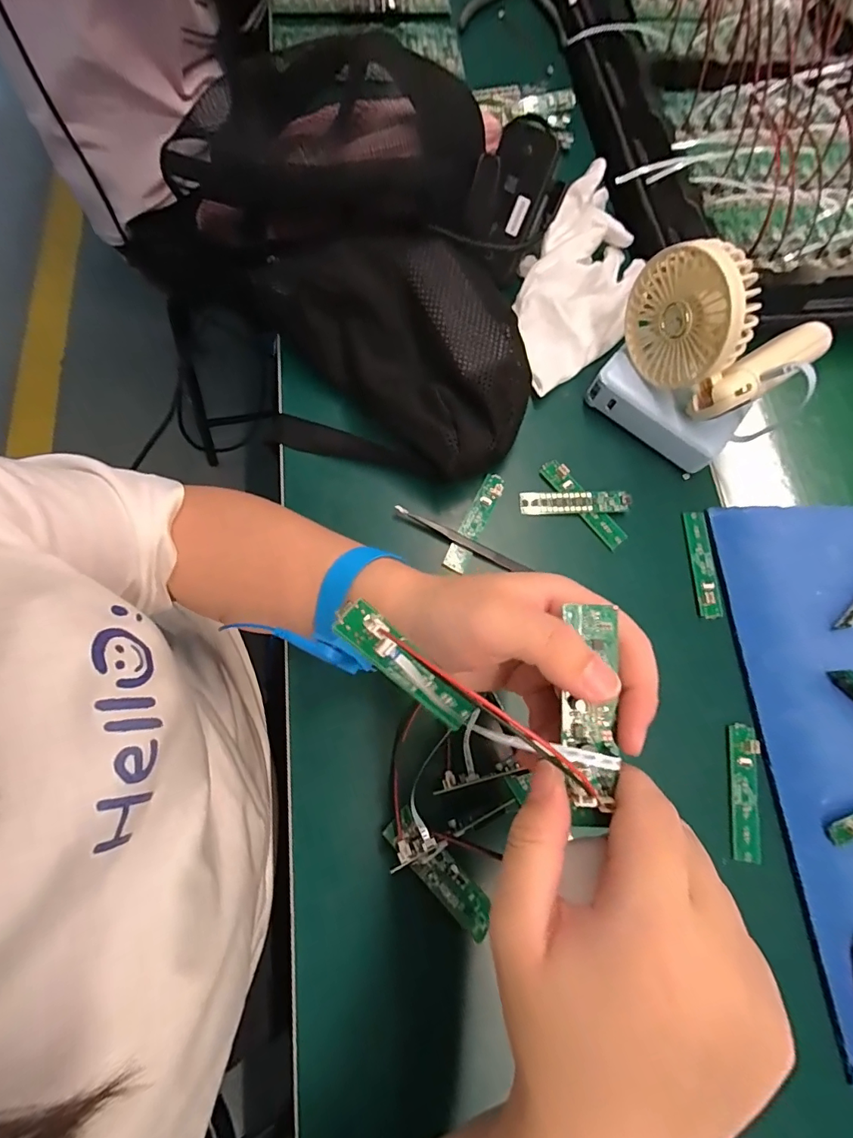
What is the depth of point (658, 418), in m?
0.359
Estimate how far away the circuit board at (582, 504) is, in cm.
36.9
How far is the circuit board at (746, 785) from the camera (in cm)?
31.4
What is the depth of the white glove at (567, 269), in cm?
40.5
